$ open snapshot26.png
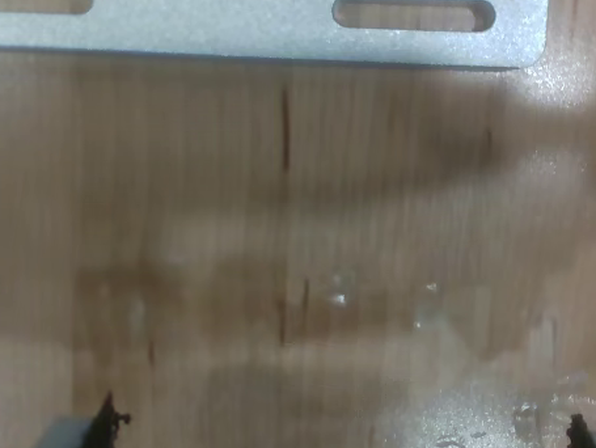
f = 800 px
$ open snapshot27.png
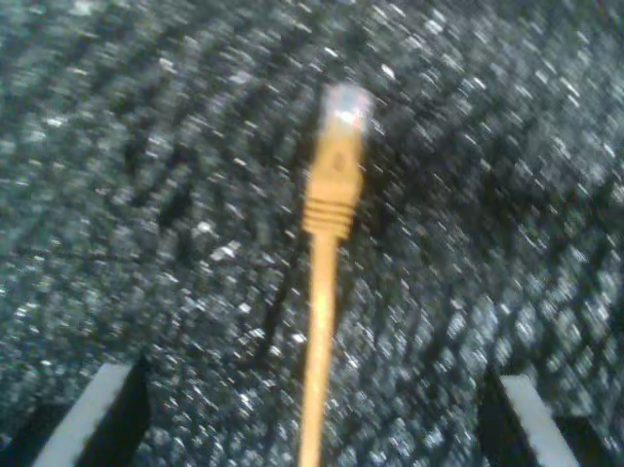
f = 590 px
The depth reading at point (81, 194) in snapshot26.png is 16.3 cm.
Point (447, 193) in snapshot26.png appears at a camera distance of 16.4 cm.
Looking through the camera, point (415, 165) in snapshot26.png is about 16.3 cm away.
